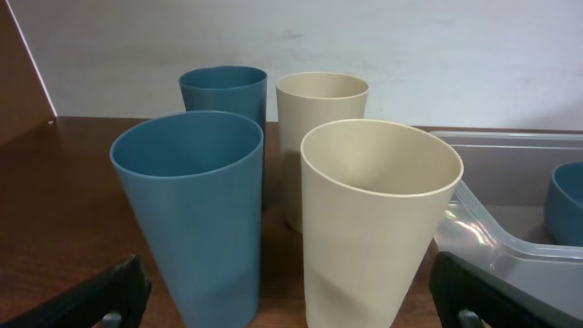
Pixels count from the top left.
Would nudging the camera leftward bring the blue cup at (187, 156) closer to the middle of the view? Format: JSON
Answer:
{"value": "yes"}
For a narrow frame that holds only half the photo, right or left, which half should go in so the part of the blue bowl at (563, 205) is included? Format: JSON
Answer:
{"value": "right"}
